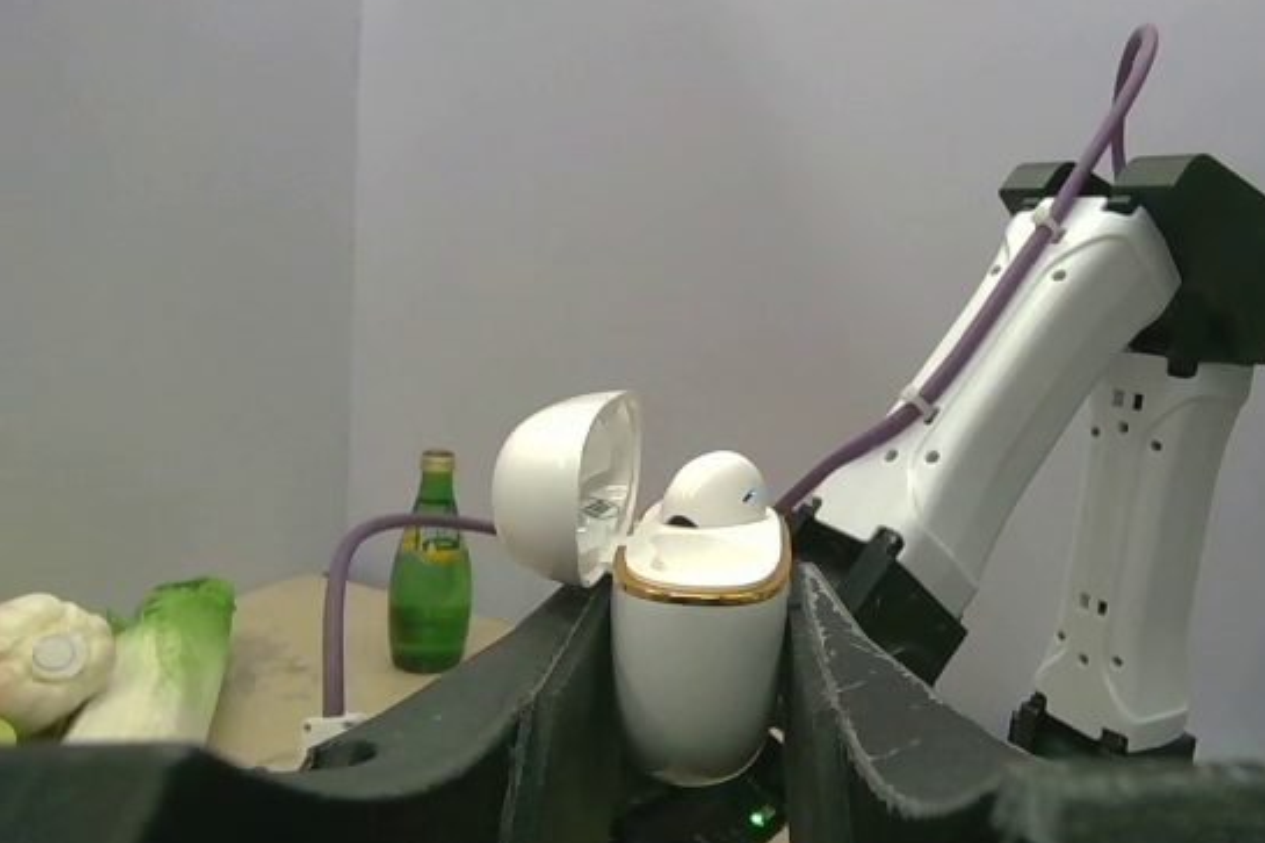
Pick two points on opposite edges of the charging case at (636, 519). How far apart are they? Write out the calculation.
Real size ~ 5.3 cm
Edges: (565, 401), (765, 736)
Size in pixels = sqrt((765 - 565)**2 + (736 - 401)**2) = 390 px
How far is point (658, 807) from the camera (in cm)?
31.0
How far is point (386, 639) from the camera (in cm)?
81.9
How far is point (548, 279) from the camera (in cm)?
88.5
